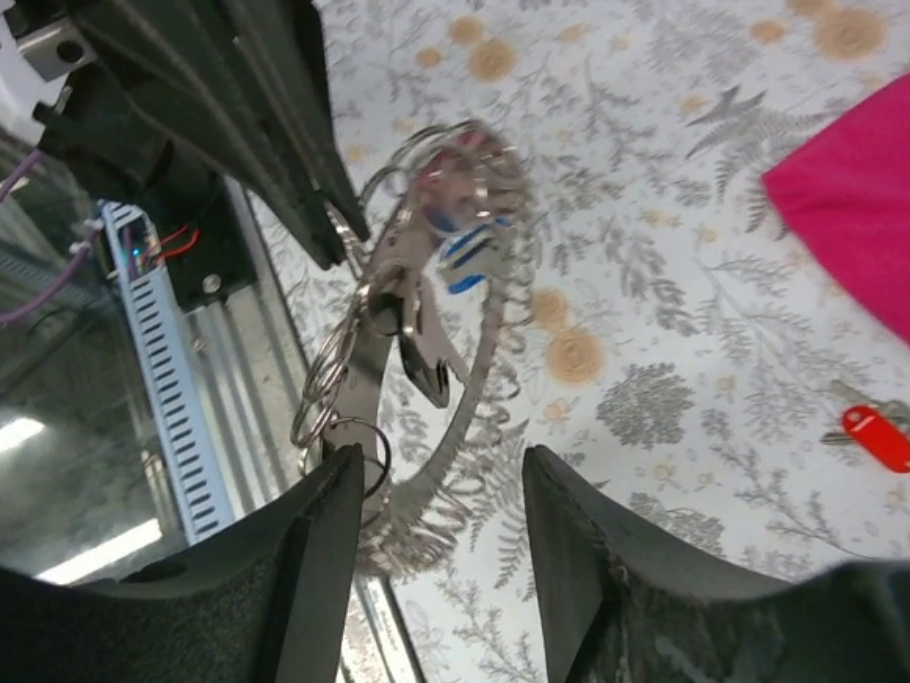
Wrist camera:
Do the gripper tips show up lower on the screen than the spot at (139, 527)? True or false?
false

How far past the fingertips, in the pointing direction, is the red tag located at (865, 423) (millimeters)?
roughly 140 mm

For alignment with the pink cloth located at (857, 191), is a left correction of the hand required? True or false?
false

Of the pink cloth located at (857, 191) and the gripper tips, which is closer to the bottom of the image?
the gripper tips

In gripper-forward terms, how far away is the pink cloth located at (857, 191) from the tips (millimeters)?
roughly 266 mm

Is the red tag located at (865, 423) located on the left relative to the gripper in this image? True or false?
false

